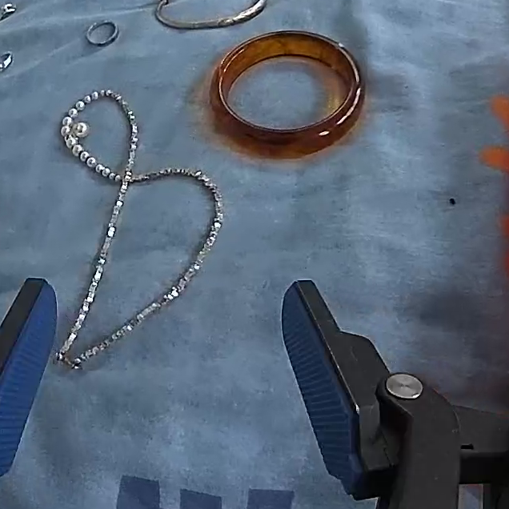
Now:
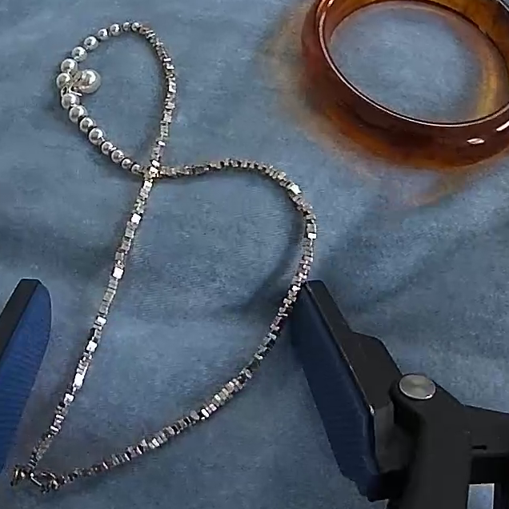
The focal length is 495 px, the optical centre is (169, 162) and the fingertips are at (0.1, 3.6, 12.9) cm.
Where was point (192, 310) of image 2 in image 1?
[151, 253]
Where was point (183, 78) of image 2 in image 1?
[141, 122]
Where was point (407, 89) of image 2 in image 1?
[278, 113]
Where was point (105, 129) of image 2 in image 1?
[96, 157]
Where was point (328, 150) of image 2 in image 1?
[227, 154]
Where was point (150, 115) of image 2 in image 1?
[122, 146]
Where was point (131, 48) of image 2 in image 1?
[107, 107]
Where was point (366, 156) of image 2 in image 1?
[250, 154]
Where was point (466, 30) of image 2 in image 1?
[321, 69]
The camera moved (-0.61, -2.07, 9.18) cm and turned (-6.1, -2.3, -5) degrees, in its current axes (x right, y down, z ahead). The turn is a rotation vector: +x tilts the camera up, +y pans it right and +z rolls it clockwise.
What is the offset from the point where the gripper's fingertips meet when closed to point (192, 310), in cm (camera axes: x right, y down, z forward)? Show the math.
In image 1: (151, 253)
Lens distortion: small
Without the rotation = (151, 253) rotated by (6.1, 2.3, 5) degrees = (166, 198)
Parallax in y = 198 − 310 = -112 px
Pixels from centre = 198 − 162 = 36 px
Depth = (focal length × move down − pixels from centre × move ahead) / parallax = (495 × (-2.07) − 36 × 9.18) / (-112) = (-1024.65 − 330.48) / (-112) = -1355.13 / (-112) = 12.1 cm
Right of the camera = (x − centre x) × depth / focal length = (192 − 169) × 12.1 / 495 = 0.6 cm
Down from the camera = (y − centre y) × depth / focal length = (310 − 162) × 12.1 / 495 = 3.6 cm
Offset = (right, down, depth) − fingertips = (0.6, 3.6, 12.1) − (0.1, 3.6, 12.9) = (0.5, 0.0, -0.8) cm
Is that point where the fingertips would close? yes
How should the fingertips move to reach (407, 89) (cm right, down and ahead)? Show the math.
In image 1: (278, 113)
Lens distortion: too large to triangulate
Estimated depth ≈ 12.7 cm
Right of the camera ≈ 6.7 cm
Down from the camera ≈ -2.1 cm
Offset = (right, down, depth) − fingertips = (6.7, -2.1, 12.7) − (0.1, 3.6, 12.9) = (6.6, -5.7, -0.2) cm
Is that point where the fingertips would close? no
